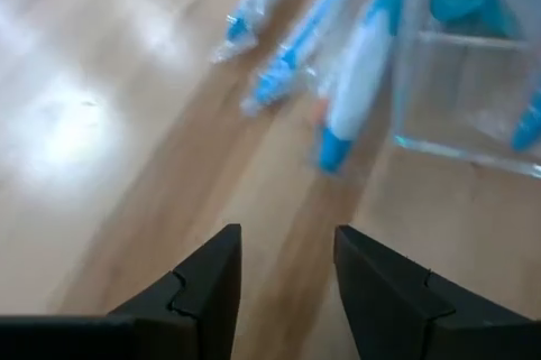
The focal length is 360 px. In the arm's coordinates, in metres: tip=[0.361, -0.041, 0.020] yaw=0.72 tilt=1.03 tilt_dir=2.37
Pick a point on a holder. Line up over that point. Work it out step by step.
Holder: at (496, 100)
Going straight down, the gripper lands at: (287, 259)
Gap right in the image: about 0.080 m
Gap up in the image: about 0.051 m
Image right, in the arm's axes = (cos(yaw), sin(yaw)) = (cos(0.72), sin(0.72)) = (0.752, 0.659)
Image up, in the arm's axes = (-sin(yaw), cos(yaw)) = (-0.659, 0.752)
Move = gap right * image right + gap up * image up = 0.080 * (0.752, 0.659) + 0.051 * (-0.659, 0.752) = (0.027, 0.091) m
New position = tip + move = (0.361, -0.041) + (0.027, 0.091) = (0.388, 0.050) m
Length of the move = sqrt(0.027^2 + 0.091^2) = 0.095 m
Lined up already (within 0.02 m)? 0.095 >= 0.02, so no
